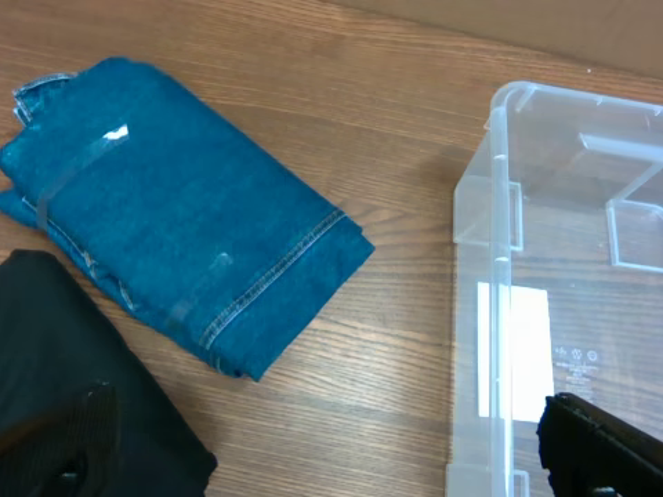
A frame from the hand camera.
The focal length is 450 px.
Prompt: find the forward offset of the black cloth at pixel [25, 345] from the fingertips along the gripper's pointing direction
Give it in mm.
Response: around 196 millimetres

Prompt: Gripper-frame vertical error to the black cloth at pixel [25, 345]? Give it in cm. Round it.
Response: 14 centimetres down

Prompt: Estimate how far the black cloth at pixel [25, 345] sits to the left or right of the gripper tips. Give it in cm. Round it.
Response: 23 centimetres left

